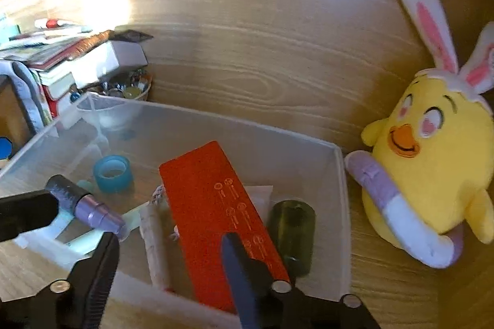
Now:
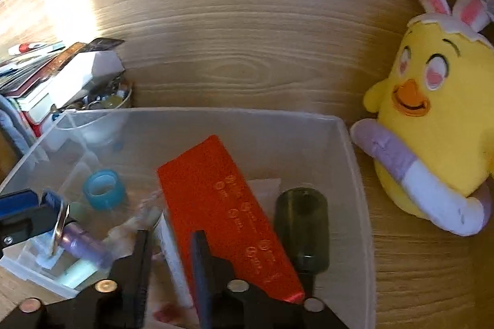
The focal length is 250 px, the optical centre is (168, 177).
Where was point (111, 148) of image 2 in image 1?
[122, 135]
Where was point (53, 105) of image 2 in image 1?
[73, 84]
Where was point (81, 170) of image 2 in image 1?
[92, 152]
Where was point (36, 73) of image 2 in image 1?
[64, 51]
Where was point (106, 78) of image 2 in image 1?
[128, 69]
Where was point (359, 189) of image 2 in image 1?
[344, 210]
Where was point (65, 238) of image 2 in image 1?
moved
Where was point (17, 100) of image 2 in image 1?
[39, 73]
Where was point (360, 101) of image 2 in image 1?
[359, 134]
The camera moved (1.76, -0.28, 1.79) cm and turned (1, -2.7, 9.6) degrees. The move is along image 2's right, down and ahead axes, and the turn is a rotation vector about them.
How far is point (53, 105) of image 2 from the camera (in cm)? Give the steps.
Match in image 1: (73, 84)
Lens distortion: too large to triangulate
Depth by eye: about 29.4 cm
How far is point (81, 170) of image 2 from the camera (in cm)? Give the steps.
Match in image 1: (92, 152)
Lens distortion: small
Without the rotation = (92, 152) rotated by (-1, 2.7, -9.6) degrees = (102, 169)
Parallax in x = 102 - 81 = 21 px
Pixels from centre = 102 - 168 = -66 px
Depth = (focal length * move right - pixels from centre * move ahead) / parallax = (250 * 1.76 - (-66) * 1.79) / 21 = (440 - (-118.14)) / 21 = 558.14 / 21 = 26.6 cm
